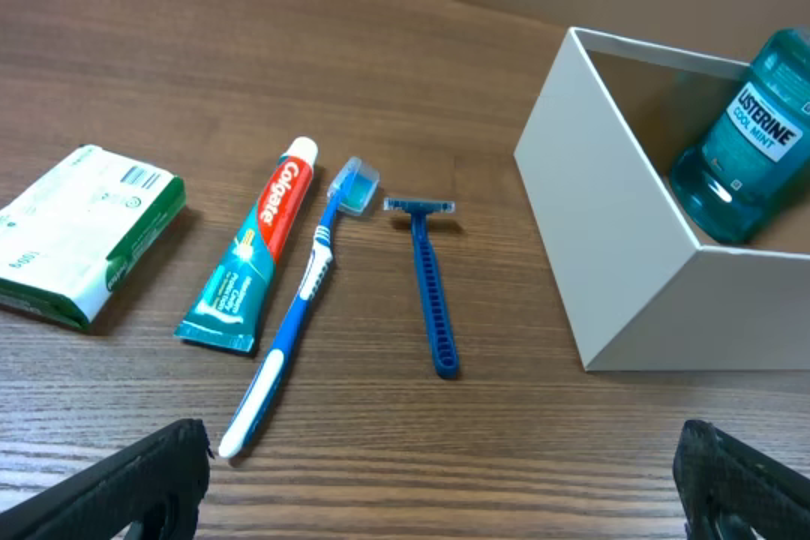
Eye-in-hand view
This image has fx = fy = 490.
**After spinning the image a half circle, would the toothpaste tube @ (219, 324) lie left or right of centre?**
Right

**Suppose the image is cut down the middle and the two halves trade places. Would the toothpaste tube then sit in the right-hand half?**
Yes

